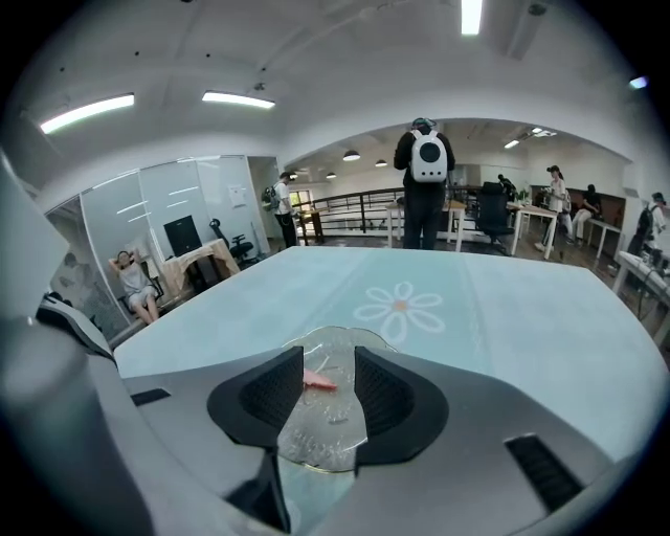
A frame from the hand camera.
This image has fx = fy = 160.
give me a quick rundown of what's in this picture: A two-jawed gripper is over a clear plate with a small pinkish item on a light blue table, with several people standing or sitting around a workspace behind it.
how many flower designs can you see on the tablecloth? just one
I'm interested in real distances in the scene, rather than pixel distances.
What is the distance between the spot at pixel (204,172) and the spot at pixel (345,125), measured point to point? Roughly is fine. 105 inches
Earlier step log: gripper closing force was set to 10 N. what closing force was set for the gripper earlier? It was set to 10 N.
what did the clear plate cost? can't tell from a photo
